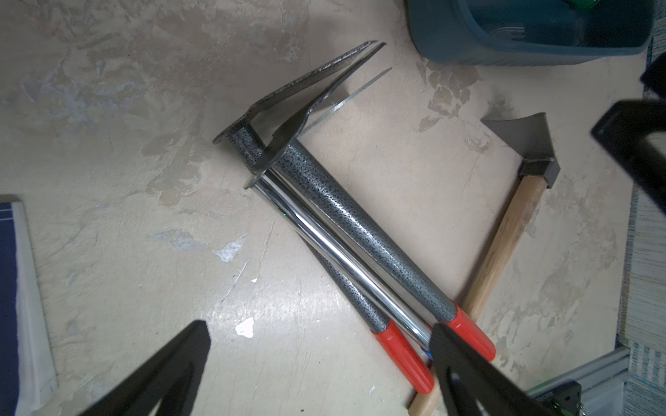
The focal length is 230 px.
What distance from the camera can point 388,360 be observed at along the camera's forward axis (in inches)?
10.54

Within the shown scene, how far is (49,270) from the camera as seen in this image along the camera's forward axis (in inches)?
6.32

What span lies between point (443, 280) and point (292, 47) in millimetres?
293

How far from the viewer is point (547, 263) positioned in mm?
362

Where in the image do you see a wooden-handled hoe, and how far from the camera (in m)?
(505, 244), 0.290 m

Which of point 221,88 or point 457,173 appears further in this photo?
point 457,173

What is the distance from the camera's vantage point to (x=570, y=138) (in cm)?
36.1

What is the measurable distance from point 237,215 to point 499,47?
0.851 feet

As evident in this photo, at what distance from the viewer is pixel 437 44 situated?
0.229 meters

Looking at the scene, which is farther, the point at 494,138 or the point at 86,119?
the point at 494,138

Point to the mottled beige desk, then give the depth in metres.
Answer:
(108, 144), 0.167 metres

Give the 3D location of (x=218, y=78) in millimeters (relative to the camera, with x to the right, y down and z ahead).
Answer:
(-84, -94, 188)

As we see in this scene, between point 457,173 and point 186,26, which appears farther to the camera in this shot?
point 457,173

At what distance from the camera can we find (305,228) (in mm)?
175

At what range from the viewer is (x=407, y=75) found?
0.249 meters

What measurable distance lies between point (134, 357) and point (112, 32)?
226 millimetres

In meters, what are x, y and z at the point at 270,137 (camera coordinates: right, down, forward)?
(-0.046, -0.053, 0.205)

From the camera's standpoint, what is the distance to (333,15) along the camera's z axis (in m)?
0.217

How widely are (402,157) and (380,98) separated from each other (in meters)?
0.062
